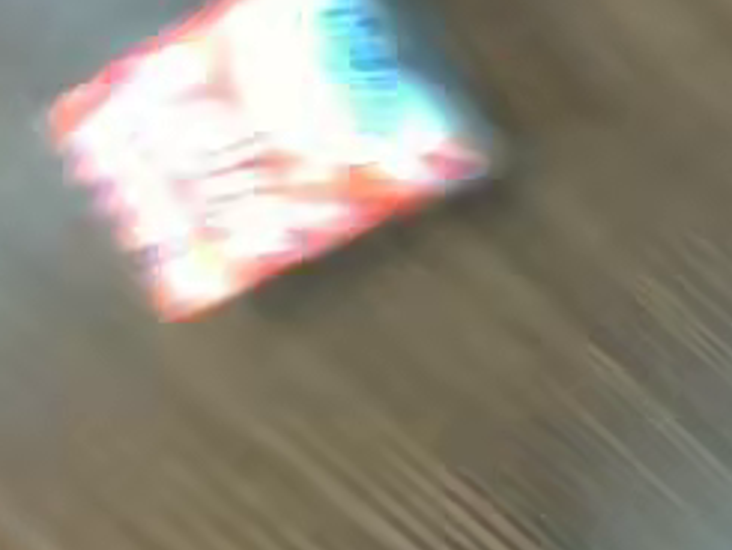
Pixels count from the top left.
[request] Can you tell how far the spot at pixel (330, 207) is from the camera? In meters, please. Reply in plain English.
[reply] From the lens, the spot at pixel (330, 207) is about 0.179 m away.
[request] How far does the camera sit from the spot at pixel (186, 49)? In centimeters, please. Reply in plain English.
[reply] The camera sees the spot at pixel (186, 49) at a depth of 17.6 cm.
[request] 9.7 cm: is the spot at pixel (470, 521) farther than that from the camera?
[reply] yes
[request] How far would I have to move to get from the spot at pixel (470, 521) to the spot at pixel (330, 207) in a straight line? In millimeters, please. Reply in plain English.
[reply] The spot at pixel (470, 521) and the spot at pixel (330, 207) are 96 mm apart.
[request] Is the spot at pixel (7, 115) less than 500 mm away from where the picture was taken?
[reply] yes
